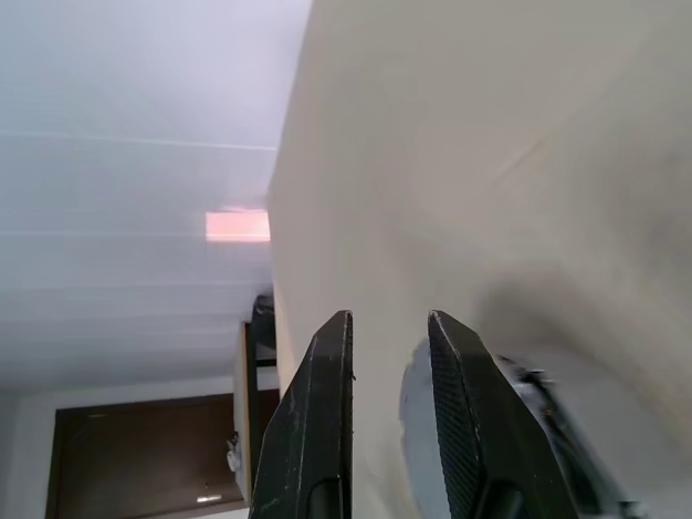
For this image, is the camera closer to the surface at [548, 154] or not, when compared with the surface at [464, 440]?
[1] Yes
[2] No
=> 2
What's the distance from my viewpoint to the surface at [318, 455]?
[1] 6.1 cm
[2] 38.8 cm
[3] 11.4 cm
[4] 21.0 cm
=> 1
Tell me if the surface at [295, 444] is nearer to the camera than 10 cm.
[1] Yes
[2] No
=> 1
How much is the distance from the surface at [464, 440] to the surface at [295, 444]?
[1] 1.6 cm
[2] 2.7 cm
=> 2
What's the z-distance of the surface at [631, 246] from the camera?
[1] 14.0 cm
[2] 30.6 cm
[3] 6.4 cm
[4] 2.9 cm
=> 1
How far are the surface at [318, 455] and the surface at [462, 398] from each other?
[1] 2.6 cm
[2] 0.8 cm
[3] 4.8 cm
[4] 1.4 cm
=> 1
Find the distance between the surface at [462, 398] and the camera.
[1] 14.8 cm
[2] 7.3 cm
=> 2
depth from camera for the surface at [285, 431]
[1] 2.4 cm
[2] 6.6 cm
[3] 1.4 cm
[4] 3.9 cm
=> 2
